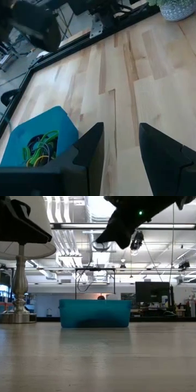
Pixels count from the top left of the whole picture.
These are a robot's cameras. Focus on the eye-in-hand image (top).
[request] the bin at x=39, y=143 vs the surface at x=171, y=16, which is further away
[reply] surface at x=171, y=16
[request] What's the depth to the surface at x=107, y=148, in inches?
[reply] 11.9
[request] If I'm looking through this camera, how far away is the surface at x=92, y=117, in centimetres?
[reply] 37.2
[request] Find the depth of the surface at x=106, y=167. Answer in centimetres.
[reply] 27.8
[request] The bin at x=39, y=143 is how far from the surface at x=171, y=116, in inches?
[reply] 9.7
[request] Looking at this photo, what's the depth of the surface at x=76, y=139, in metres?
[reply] 0.341
